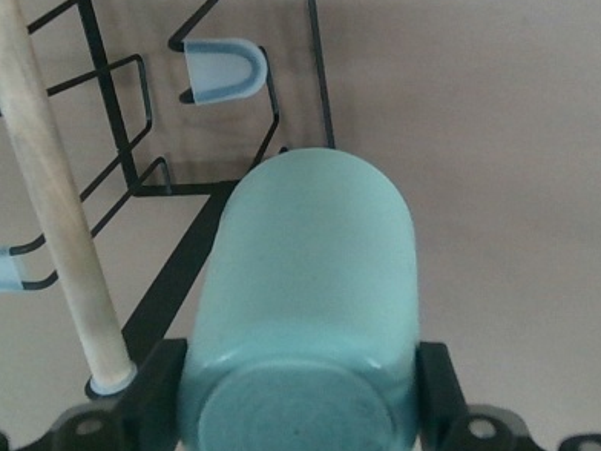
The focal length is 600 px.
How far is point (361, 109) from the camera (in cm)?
34.7
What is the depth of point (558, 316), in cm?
39.2
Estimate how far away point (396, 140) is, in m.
0.353
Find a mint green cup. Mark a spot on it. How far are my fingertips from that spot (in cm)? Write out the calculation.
Where the fingertips would meet: at (306, 370), depth ≈ 16.4 cm
Mint green cup: at (299, 393), depth ≈ 12.6 cm
Ahead = object depth - fingertip depth = 12.6 - 16.4 = -3.8 cm
Right of the fingertips ≈ 0.1 cm
Down from the fingertips ≈ -0.9 cm
Total distance = √(ahead² + right² + down²) = √((-3.8)² + 0.1² + (-0.9)²) = 3.9 cm
